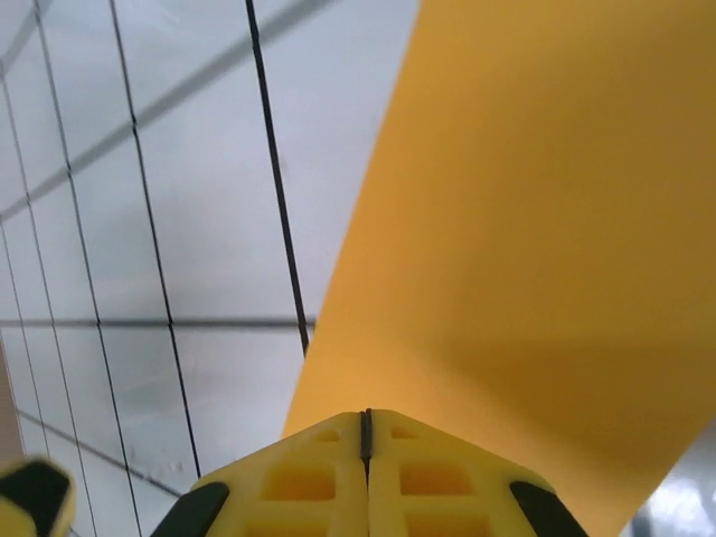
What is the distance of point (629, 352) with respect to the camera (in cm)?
9.2

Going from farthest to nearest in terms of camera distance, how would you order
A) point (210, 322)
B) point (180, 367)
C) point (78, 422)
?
point (78, 422)
point (180, 367)
point (210, 322)

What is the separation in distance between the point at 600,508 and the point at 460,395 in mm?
40

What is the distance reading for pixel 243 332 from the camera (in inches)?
7.21

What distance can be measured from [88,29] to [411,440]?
0.271 m

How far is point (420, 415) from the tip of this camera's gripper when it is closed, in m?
0.040

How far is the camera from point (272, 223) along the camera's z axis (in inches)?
6.32

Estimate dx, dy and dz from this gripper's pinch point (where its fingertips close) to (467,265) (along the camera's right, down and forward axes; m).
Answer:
(0.026, -0.036, 0.020)

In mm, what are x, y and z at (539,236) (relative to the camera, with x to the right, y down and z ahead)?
(42, -8, 101)

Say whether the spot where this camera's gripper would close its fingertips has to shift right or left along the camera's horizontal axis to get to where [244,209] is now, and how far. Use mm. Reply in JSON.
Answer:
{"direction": "left", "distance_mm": 46}

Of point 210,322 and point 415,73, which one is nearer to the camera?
point 415,73

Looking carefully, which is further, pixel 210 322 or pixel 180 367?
pixel 180 367

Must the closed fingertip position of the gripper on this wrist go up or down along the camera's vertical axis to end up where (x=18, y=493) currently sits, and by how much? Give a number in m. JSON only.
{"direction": "down", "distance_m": 0.036}

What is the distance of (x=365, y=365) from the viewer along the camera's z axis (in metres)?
0.139

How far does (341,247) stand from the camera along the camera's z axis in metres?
0.141

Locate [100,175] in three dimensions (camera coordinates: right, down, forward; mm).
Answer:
(-148, -57, 253)

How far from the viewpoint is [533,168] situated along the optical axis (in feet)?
0.327

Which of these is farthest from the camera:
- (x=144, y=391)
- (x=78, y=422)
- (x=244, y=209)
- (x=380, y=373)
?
(x=78, y=422)

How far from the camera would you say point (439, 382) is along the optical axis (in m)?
0.123

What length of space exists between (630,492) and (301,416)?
0.352 ft

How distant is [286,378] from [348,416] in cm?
8.8

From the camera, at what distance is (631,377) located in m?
0.092

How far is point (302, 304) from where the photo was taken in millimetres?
157

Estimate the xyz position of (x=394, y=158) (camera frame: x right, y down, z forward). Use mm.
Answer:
(10, -32, 123)

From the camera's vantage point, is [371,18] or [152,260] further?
[152,260]

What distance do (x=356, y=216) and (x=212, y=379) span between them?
0.390 feet

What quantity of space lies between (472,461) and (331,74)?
0.371ft
